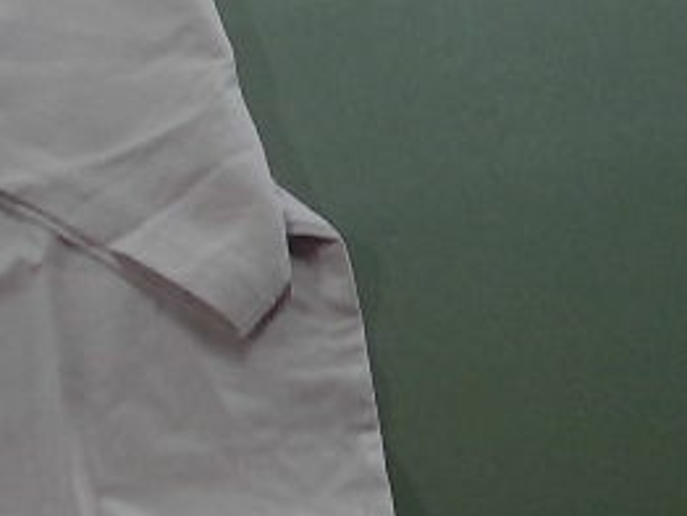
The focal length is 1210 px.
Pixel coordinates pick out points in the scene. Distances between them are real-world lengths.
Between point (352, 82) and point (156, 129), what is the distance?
80mm

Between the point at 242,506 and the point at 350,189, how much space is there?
12.5 centimetres

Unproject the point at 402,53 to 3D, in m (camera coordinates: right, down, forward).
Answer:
(0.023, -0.081, 0.478)

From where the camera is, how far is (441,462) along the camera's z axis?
444mm

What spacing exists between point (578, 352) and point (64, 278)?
0.637ft

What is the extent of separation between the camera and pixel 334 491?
0.44 meters

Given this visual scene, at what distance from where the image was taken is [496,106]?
1.550 feet

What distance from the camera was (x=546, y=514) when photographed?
43.9 cm

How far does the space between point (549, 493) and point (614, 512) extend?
2.3 cm

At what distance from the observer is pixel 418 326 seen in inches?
17.92

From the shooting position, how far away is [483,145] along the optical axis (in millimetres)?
469

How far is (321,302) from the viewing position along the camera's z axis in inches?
18.00

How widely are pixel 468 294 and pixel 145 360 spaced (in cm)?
12.3

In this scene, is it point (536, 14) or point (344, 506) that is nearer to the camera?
point (344, 506)

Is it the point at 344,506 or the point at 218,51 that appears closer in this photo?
the point at 344,506

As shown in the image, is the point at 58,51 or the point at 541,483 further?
the point at 58,51

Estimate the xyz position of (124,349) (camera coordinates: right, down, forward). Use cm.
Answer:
(-8.3, 3.5, 45.4)

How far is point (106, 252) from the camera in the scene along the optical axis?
18.20 inches

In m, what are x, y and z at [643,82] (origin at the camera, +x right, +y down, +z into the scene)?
(0.115, -0.068, 0.472)

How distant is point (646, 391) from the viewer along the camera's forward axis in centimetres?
44.7

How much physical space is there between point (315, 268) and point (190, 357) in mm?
58
